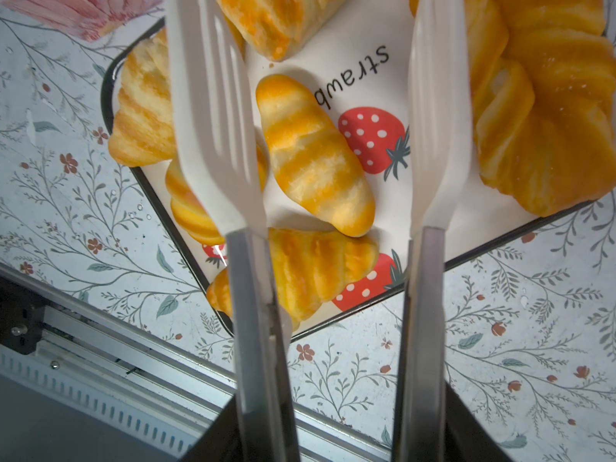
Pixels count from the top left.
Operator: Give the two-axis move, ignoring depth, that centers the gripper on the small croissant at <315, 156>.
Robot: Left 2 cm; up 5 cm
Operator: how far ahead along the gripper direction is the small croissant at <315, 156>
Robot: 12 cm
